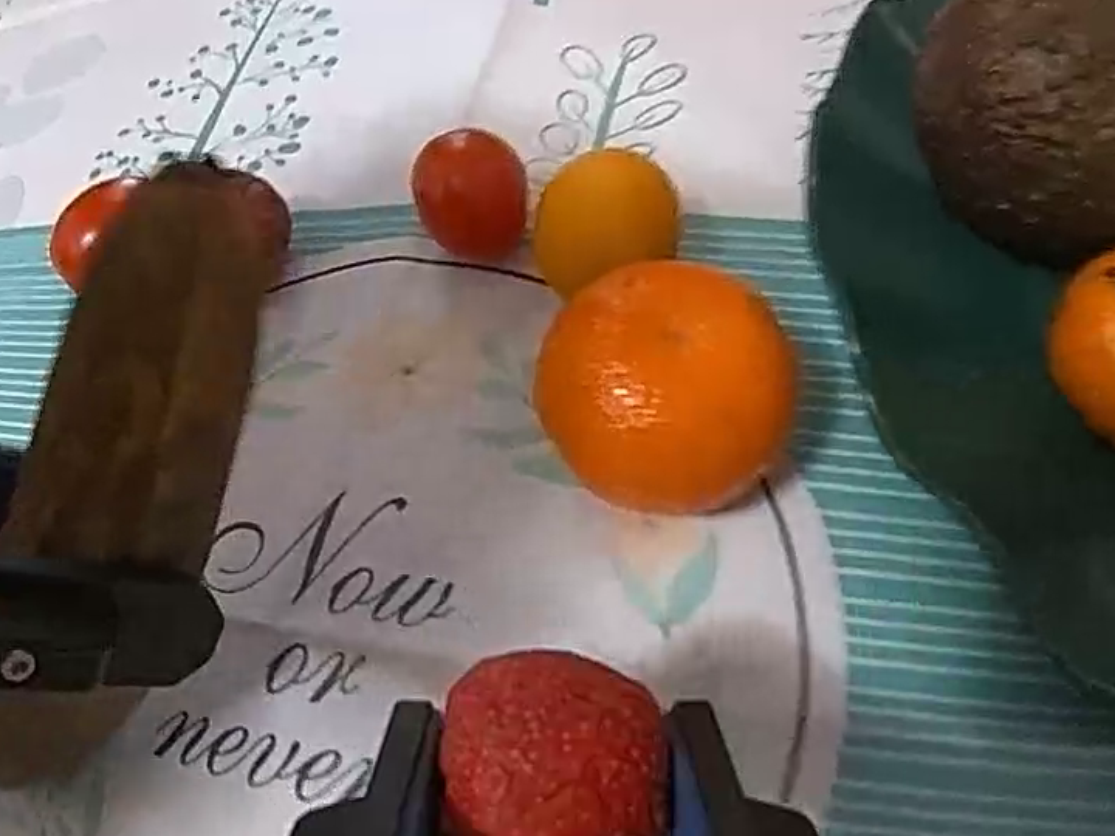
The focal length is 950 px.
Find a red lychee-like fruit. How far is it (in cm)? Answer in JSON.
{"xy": [550, 802], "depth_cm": 9.8}
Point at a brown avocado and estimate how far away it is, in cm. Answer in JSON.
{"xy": [1053, 106], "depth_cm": 13.9}
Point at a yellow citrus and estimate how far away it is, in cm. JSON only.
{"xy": [604, 219], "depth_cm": 18.2}
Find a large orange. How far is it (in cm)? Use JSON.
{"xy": [663, 383], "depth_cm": 15.1}
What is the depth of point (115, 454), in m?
0.125
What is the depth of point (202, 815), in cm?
16.8
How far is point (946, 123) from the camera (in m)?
0.156
